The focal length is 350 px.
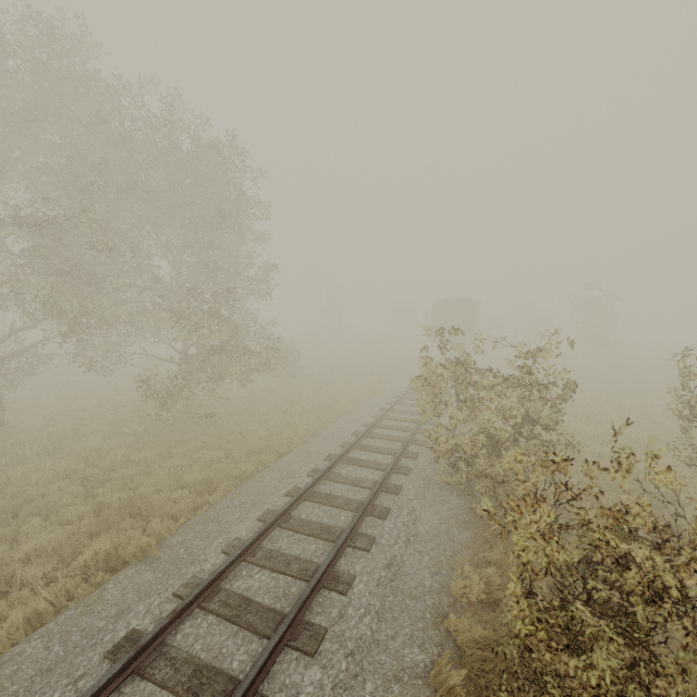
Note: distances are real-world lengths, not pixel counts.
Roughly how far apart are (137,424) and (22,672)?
977 centimetres

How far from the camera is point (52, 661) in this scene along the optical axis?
4602mm

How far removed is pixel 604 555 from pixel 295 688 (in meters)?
3.77

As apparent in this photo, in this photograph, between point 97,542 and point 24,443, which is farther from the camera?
point 24,443

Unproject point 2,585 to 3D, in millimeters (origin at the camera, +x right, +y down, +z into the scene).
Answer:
(-6391, 4378, 6441)

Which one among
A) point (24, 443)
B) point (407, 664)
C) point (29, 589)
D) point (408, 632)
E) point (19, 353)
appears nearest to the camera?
point (407, 664)

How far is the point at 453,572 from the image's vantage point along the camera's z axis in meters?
6.17

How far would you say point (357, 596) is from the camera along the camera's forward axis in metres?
5.43

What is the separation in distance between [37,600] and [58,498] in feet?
12.9

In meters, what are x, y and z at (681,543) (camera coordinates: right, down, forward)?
(2.95, 1.73, 3.09)

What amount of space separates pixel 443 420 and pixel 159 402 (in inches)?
422

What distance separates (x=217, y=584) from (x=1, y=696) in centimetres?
253

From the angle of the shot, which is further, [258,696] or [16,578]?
[16,578]

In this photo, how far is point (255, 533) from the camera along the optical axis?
658cm

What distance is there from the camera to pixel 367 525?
716 centimetres

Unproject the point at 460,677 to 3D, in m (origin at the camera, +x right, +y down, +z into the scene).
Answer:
(1.34, 3.95, 4.18)

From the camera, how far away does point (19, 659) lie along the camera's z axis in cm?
464

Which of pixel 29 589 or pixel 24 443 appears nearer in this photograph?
pixel 29 589

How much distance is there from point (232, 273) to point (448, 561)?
1519 cm

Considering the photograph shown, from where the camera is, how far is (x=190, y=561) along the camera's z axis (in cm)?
629

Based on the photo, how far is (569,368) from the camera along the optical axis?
84.3ft

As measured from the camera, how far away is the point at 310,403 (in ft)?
55.0

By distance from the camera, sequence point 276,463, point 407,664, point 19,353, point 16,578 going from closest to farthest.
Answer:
point 407,664 < point 16,578 < point 276,463 < point 19,353
